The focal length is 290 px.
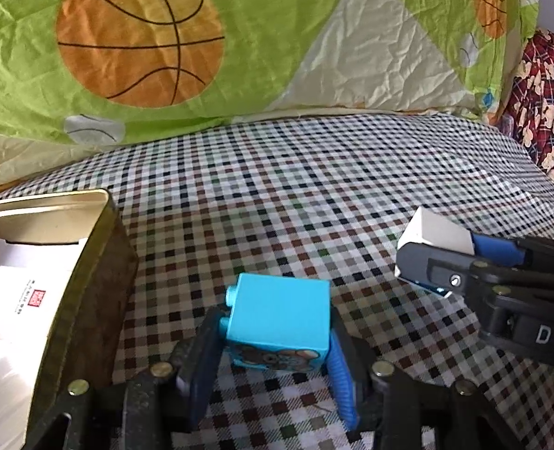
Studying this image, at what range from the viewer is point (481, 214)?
22.2cm

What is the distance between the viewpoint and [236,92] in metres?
0.27

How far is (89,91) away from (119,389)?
0.827ft

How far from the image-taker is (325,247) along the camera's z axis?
0.610 feet

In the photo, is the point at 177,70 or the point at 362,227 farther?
the point at 177,70

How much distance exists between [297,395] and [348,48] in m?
0.34

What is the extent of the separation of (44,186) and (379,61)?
0.42 metres

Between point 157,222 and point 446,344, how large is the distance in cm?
20.9

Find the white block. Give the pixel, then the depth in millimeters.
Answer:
(439, 230), 138 millimeters

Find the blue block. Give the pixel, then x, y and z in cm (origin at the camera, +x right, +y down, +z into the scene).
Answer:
[280, 316], at (0.1, 3.4, 10.3)

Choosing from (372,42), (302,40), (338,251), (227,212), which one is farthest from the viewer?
(372,42)

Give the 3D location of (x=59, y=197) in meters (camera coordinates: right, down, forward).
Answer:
(-0.136, -0.020, 0.141)

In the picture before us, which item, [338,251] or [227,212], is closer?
[338,251]

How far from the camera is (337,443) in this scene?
0.315 feet

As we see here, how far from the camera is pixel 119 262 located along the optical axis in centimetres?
14.0

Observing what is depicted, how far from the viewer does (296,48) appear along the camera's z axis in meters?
0.26

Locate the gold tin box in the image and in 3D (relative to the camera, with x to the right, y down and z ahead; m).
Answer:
[103, 279], at (-0.086, 0.026, 0.121)

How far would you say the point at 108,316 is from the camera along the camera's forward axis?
4.75 inches

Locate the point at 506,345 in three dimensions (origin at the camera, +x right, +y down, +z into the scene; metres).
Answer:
(0.073, 0.036, 0.062)

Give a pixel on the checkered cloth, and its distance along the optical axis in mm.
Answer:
(280,204), 216 mm

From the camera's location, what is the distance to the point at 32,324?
3.73 inches
